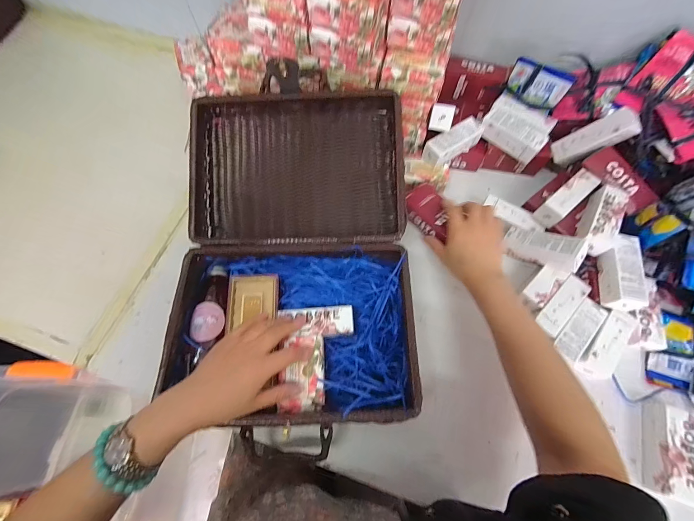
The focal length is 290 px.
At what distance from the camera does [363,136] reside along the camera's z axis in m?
0.465

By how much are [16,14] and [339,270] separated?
1168 millimetres

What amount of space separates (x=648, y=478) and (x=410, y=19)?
0.670 m

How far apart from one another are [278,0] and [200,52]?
7.68 inches

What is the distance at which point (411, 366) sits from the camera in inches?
13.44

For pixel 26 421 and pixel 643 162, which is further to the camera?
pixel 26 421

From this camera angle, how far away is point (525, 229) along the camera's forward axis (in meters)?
0.465

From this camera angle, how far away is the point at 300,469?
455 mm

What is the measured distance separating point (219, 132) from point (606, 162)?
60.9cm

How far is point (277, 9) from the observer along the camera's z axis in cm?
39.9

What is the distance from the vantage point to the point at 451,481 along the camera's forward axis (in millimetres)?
364

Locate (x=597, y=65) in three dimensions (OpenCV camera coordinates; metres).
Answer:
(0.403, -0.312, 0.473)

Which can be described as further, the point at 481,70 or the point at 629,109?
the point at 481,70

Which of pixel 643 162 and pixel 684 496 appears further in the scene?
pixel 643 162

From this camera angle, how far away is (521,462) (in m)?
0.368

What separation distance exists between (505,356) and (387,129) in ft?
1.174

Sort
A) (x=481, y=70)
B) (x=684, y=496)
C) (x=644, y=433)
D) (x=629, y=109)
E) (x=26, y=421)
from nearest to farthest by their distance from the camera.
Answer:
(x=684, y=496)
(x=644, y=433)
(x=629, y=109)
(x=481, y=70)
(x=26, y=421)

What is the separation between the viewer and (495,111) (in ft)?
1.619

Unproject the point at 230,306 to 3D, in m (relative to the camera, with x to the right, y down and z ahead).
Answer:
(-0.155, 0.062, 0.392)

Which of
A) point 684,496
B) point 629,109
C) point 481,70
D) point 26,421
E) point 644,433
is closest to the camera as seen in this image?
point 684,496

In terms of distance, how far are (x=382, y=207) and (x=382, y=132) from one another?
117 millimetres

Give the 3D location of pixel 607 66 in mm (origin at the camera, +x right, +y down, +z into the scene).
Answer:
(418, -311, 473)

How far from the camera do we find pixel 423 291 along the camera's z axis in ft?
1.505
